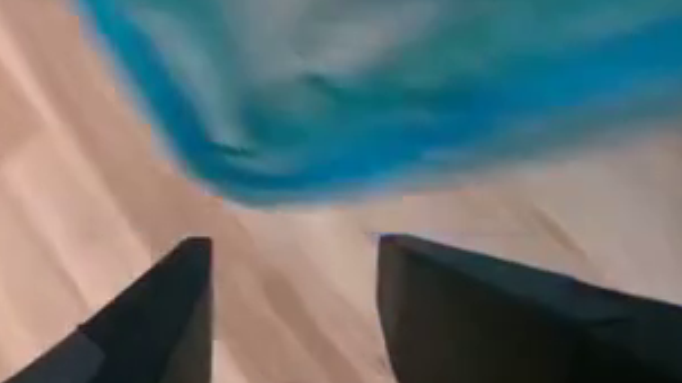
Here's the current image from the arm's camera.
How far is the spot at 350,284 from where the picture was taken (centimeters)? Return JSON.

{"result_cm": 37.7}

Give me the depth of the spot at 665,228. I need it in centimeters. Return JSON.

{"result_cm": 34.8}

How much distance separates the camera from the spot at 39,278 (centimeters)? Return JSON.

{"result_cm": 41.6}

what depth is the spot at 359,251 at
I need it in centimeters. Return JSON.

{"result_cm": 37.7}

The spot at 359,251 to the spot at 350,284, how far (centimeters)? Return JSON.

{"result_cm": 1.8}

